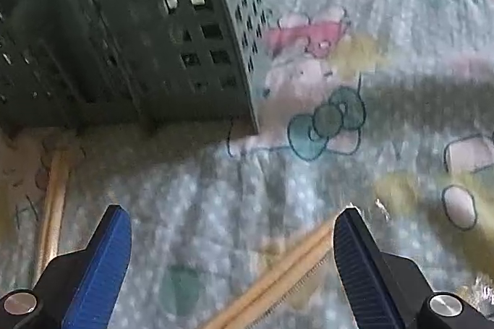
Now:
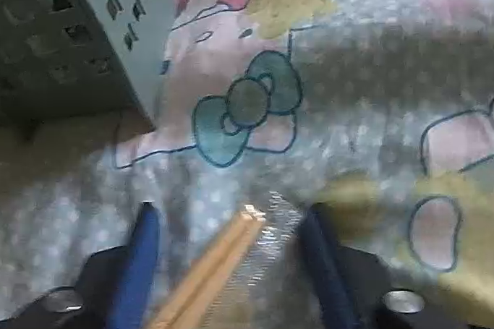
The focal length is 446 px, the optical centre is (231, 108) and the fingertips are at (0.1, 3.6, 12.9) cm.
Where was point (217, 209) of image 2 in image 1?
[304, 186]
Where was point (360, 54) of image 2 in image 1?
[406, 93]
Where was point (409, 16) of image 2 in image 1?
[440, 70]
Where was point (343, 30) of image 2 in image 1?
[395, 76]
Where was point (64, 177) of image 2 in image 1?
[185, 161]
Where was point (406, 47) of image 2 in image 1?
[437, 90]
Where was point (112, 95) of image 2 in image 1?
[231, 105]
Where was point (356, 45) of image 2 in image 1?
[404, 87]
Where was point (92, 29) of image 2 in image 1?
[232, 55]
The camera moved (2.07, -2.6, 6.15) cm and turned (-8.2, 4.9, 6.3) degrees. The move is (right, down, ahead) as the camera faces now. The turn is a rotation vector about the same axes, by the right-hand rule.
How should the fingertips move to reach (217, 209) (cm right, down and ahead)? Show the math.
Match in image 1: (304, 186)
Lens distortion: small
With the camera's turn undone = (304, 186) rotated by (8.2, -4.9, -6.3) degrees = (269, 115)
Parallax in y = 115 - 209 = -94 px
Pixels from centre = 115 - 108 = 7 px
Depth = (focal length * move down - pixels from centre * move ahead) / parallax = (446 * (-2.6) - 7 * 6.15) / (-94) = (-1159.6 - 43.05) / (-94) = -1202.65 / (-94) = 12.8 cm
Right of the camera = (x - centre x) * depth / focal length = (217 - 231) * 12.8 / 446 = -0.4 cm
Down from the camera = (y - centre y) * depth / focal length = (209 - 108) * 12.8 / 446 = 2.9 cm
Offset = (right, down, depth) - fingertips = (-0.4, 2.9, 12.8) - (0.1, 3.6, 12.9) = (-0.5, -0.7, -0.1) cm
Would closing now pinch that exact spot? yes
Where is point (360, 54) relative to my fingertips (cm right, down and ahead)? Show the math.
Match in image 1: (406, 93)
Lens distortion: small
With the camera's turn undone = (406, 93) rotated by (8.2, -4.9, -6.3) degrees = (360, 13)
Parallax in y = 13 - 54 = -41 px
Pixels from centre = 13 - 108 = -95 px
Depth = (focal length * move down - pixels from centre * move ahead) / parallax = (446 * (-2.6) - (-95) * 6.15) / (-41) = (-1159.6 - (-584.25)) / (-41) = -575.35 / (-41) = 14.0 cm
Right of the camera ~ 4.2 cm
Down from the camera ~ -1.7 cm
Offset = (right, down, depth) - fingertips = (4.2, -1.7, 14.0) - (0.1, 3.6, 12.9) = (4.1, -5.3, 1.1) cm
Would closing now pinch that exact spot? no
